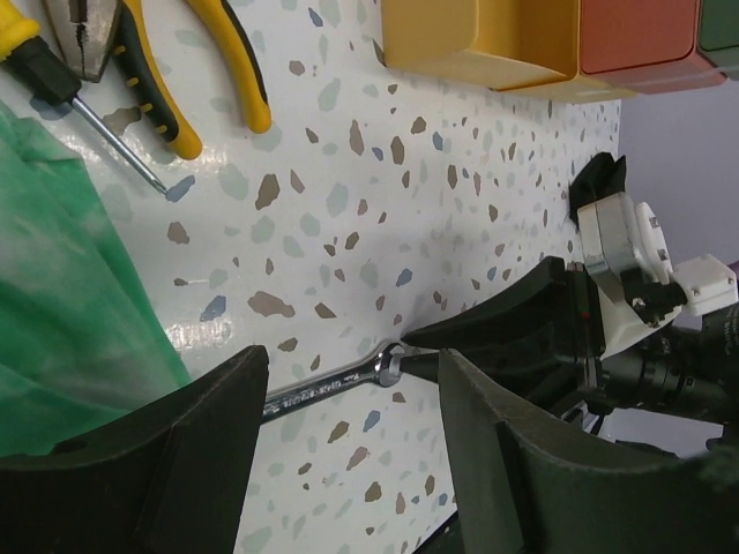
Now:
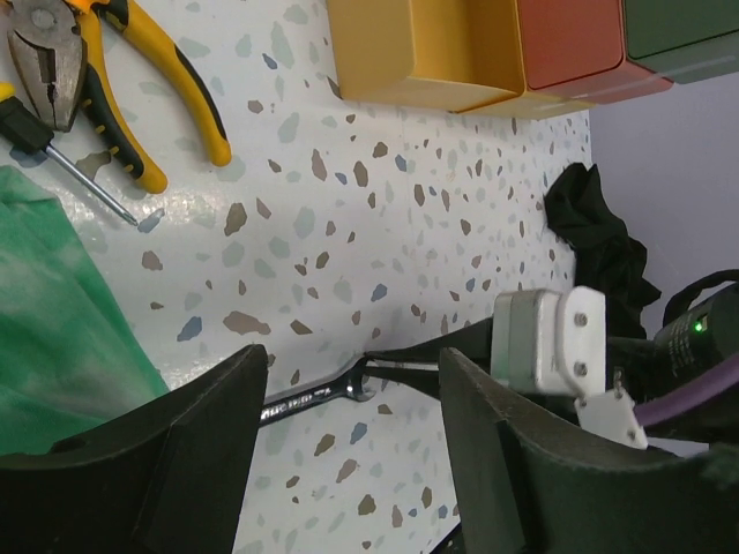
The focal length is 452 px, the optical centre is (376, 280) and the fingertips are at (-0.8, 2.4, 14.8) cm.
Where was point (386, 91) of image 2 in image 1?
[434, 62]
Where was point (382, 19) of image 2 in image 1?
out of view
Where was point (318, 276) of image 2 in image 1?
[346, 258]
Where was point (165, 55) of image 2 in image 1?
[208, 3]
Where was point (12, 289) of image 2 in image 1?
[34, 264]
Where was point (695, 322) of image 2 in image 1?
out of view
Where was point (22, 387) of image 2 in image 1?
[38, 373]
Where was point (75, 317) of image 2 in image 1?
[98, 296]
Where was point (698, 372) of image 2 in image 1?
out of view
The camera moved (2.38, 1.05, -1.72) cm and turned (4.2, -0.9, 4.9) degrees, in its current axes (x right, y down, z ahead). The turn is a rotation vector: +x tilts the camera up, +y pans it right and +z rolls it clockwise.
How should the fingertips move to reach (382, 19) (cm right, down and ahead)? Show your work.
In image 1: out of view, so can't triangulate
Depth by eye ≈ 27.7 cm
Right of the camera ≈ 0.4 cm
Down from the camera ≈ -16.2 cm
Offset = (right, down, depth) - fingertips = (0.4, -16.2, 27.7) - (-0.8, 2.4, 14.8) = (1.2, -18.6, 12.9) cm
Between the fingers? no
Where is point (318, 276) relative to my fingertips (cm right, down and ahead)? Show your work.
In image 1: (346, 258)
Lens distortion: small
Corrected for the turn = (346, 258) rotated by (-4.2, 0.9, -4.9) degrees = (353, 293)
Shift in x = 353 - 318 = 35 px
Pixels from centre = 353 - 376 = -23 px
Depth = (focal length · move right - pixels from centre · move ahead) / shift = (452 · 2.38 - (-23) · (-1.72)) / 35 = (1075.76 - 39.56) / 35 = 1036.2 / 35 = 29.6 cm
Right of the camera = (x - centre x) · depth / focal length = (318 - 376) · 29.6 / 452 = -3.8 cm
Down from the camera = (y - centre y) · depth / focal length = (276 - 280) · 29.6 / 452 = -0.3 cm
Offset = (right, down, depth) - fingertips = (-3.8, -0.3, 29.6) - (-0.8, 2.4, 14.8) = (-3.0, -2.7, 14.8) cm
Between the fingers? no
